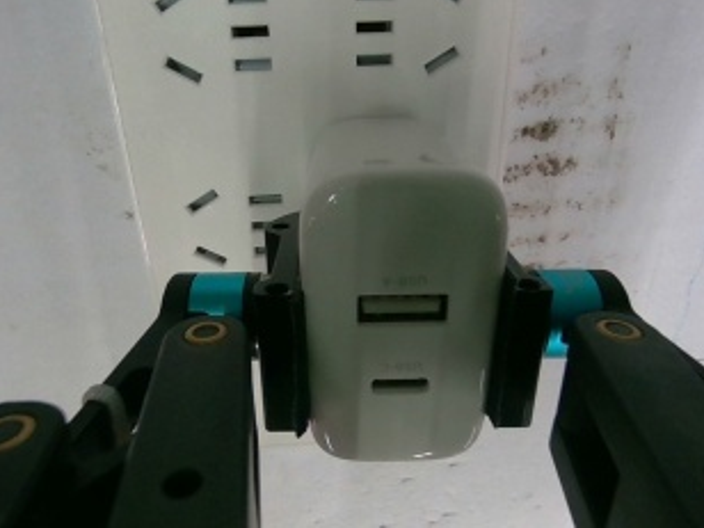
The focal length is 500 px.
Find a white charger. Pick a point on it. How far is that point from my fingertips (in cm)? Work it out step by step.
Where the fingertips would meet: at (372, 282), depth ≈ 11.2 cm
White charger: at (403, 216), depth ≈ 7.3 cm
Ahead = object depth - fingertip depth = 7.3 - 11.2 = -3.9 cm
Right of the fingertips ≈ 0.1 cm
Down from the fingertips ≈ -1.2 cm
Distance = sqrt(ahead^2 + right^2 + down^2) = sqrt((-3.9)^2 + 0.1^2 + (-1.2)^2) = 4.1 cm
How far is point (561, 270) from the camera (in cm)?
9.0
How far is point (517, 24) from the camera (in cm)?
12.9
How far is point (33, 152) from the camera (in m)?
0.13
